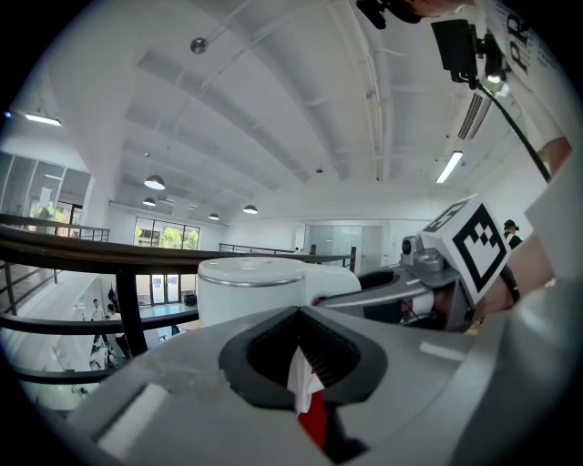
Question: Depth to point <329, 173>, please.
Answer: 4.10 meters

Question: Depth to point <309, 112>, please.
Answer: 2.03 meters

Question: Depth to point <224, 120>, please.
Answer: 2.28 meters

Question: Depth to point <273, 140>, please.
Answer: 3.01 meters

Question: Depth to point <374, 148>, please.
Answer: 2.52 meters

